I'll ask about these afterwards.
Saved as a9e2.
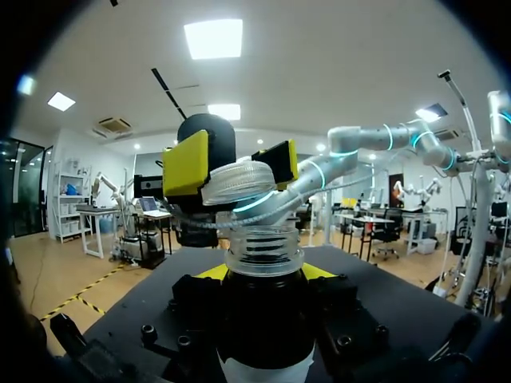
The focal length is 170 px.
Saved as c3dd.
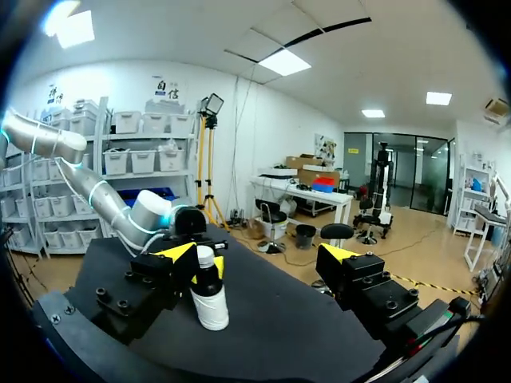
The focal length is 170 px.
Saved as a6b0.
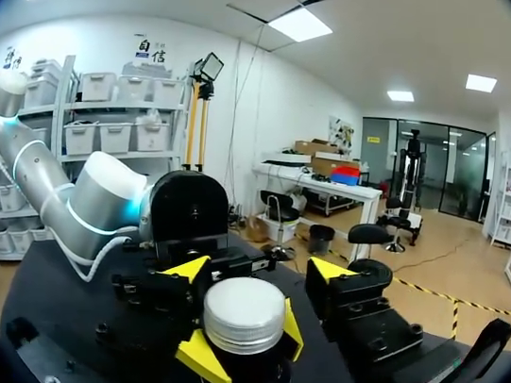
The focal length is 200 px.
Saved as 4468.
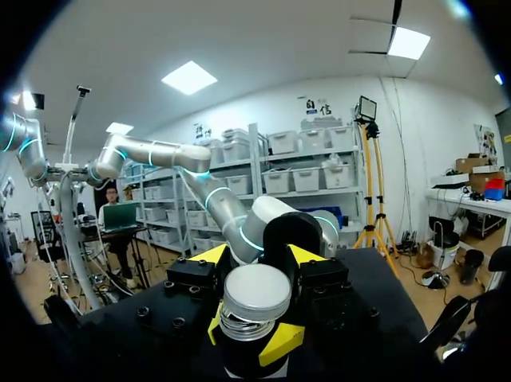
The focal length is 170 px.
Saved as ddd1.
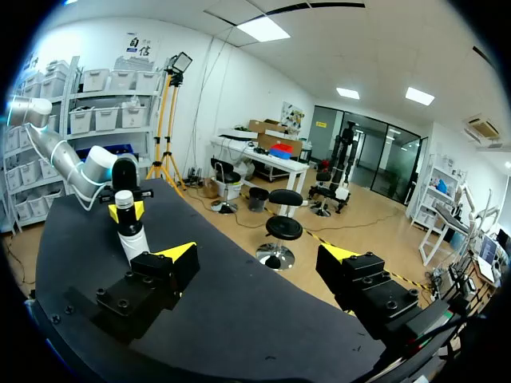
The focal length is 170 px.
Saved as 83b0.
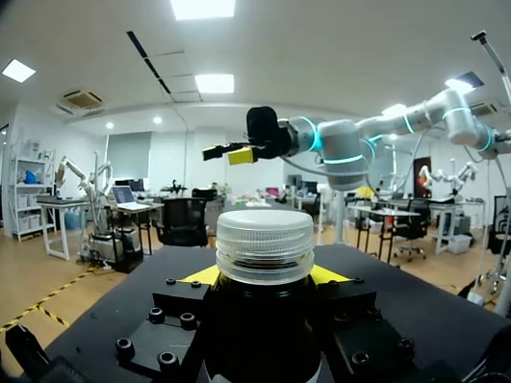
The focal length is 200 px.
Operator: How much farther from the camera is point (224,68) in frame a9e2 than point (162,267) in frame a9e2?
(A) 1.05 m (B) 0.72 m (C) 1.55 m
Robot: (A)
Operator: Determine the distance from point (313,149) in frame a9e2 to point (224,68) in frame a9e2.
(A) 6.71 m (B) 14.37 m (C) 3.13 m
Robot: (C)
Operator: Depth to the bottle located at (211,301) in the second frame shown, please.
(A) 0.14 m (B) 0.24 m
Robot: (B)
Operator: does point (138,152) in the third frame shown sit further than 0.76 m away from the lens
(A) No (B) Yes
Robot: (B)
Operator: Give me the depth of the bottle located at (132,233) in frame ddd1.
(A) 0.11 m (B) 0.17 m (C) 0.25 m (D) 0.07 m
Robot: (C)
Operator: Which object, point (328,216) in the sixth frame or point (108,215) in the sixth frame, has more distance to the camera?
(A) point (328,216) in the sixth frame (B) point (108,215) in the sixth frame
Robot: (A)
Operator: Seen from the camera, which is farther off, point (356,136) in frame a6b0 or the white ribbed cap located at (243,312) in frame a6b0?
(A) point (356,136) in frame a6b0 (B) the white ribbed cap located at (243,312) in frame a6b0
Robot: (A)
